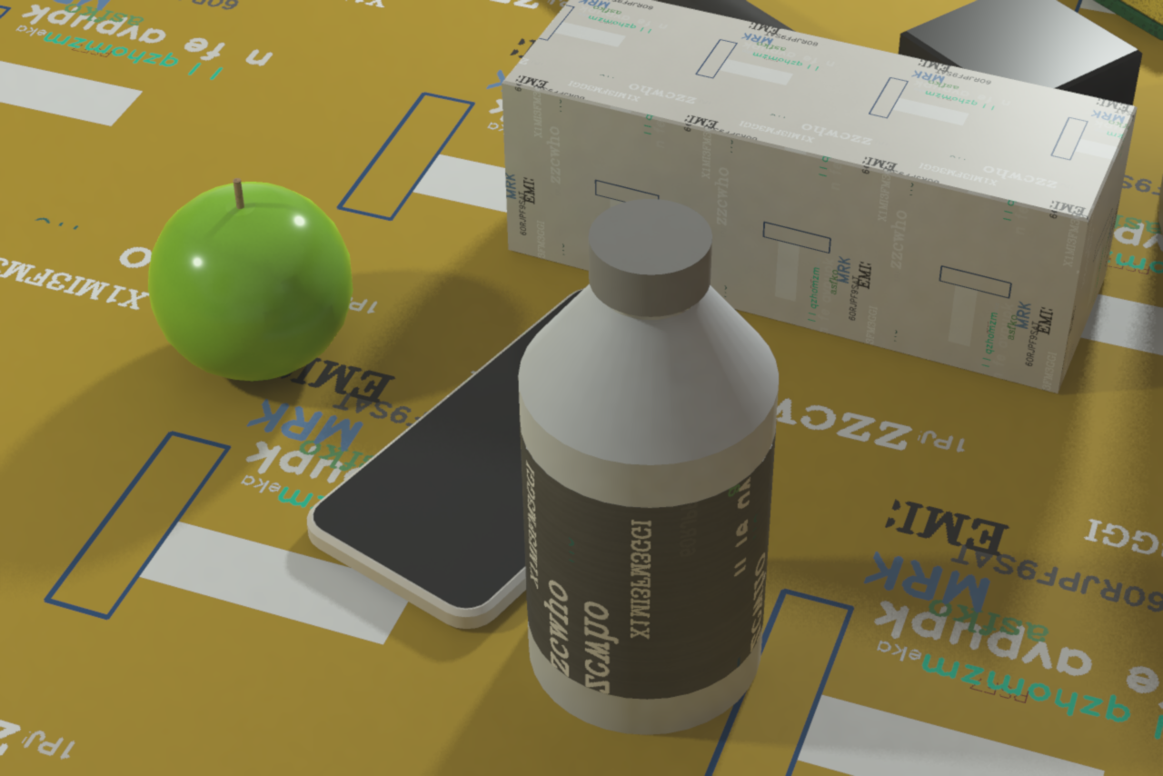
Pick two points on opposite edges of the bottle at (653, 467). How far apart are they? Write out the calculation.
Actual size ≈ 6.4 cm
Edges: (521, 467), (772, 467)
Apparent size = 772 - 521 = 251 px
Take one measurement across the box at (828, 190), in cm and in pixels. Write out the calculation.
Actual size ≈ 20.5 cm
Edges: (504, 119), (1110, 252)
Apparent size = √((1110 - 504)² + (252 - 119)²) = 620 px
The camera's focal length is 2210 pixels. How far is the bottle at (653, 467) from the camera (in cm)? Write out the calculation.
Depth = focal length × actual size / apparent size = 2210 × 6.4 / 251 = 56.4 cm
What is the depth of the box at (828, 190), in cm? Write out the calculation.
Depth = focal length × actual size / apparent size = 2210 × 20.5 / 620 = 73.1 cm
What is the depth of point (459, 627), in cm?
63.7
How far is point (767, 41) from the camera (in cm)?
74.0
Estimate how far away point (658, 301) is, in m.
0.530
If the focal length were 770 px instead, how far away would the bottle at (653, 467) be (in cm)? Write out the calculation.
Depth = focal length × actual size / apparent size = 770 × 6.4 / 251 = 19.6 cm
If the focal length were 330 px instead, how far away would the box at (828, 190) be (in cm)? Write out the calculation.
Depth = focal length × actual size / apparent size = 330 × 20.5 / 620 = 10.9 cm
